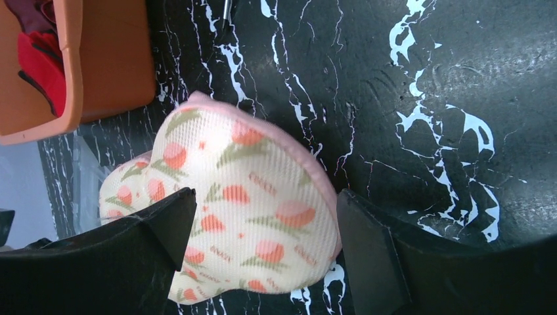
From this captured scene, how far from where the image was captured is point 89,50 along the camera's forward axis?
27.3cm

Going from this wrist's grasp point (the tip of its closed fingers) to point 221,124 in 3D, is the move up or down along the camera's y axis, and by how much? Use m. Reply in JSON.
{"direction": "up", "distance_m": 0.042}

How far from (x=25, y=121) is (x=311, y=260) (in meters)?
0.56

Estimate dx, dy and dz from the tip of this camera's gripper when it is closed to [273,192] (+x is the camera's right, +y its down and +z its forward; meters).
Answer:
(0.004, 0.005, 0.049)

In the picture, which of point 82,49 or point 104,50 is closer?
point 82,49

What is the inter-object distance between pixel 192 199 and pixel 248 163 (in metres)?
0.06

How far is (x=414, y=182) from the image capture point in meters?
0.19

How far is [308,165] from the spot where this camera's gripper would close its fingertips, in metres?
0.05

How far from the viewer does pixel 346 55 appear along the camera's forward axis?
21.0cm

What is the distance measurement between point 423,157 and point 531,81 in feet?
0.22

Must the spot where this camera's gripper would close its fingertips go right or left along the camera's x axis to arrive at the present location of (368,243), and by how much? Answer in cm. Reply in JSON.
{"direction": "right", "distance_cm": 3.9}

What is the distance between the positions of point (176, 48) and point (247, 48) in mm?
113

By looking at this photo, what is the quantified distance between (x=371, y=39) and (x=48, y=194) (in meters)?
0.84

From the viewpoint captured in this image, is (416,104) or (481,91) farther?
(416,104)

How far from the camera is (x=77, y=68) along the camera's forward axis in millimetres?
255

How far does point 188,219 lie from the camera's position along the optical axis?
135mm

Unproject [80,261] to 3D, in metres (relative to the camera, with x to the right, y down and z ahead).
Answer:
(-0.044, 0.022, 0.062)

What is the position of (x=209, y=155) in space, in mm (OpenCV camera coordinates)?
(-50, -3, 204)

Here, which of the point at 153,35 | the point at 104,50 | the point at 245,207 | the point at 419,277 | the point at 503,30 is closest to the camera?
the point at 419,277

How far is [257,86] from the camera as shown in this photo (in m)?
0.26

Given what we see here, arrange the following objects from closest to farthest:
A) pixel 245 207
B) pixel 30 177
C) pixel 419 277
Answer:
1. pixel 419 277
2. pixel 245 207
3. pixel 30 177

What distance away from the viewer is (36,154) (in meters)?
0.71

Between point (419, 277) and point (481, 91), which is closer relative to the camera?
point (419, 277)

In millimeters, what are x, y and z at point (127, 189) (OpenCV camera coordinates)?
(-154, 30, 289)

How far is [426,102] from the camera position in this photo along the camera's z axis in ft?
0.60

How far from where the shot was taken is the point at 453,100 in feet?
0.57

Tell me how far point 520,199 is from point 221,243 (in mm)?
208
